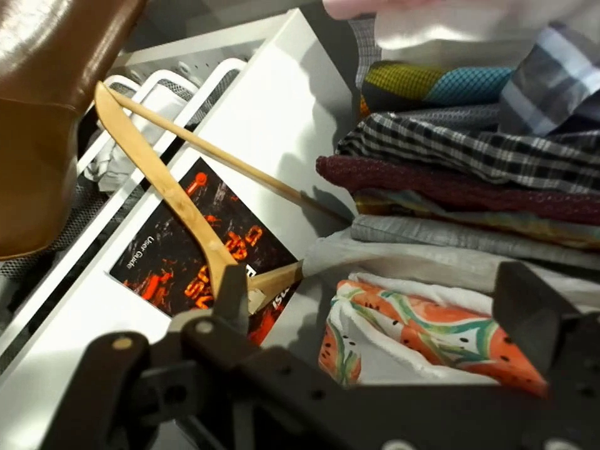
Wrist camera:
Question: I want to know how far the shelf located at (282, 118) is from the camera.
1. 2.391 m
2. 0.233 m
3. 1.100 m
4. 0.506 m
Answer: 4

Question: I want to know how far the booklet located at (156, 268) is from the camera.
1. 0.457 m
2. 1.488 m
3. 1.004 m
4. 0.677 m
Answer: 1

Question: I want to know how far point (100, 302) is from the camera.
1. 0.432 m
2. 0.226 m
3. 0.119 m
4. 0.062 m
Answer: 1

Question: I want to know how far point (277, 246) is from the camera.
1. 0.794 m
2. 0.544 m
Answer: 2

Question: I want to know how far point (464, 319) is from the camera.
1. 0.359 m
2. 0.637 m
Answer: 1

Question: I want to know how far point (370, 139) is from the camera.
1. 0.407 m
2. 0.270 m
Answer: 1

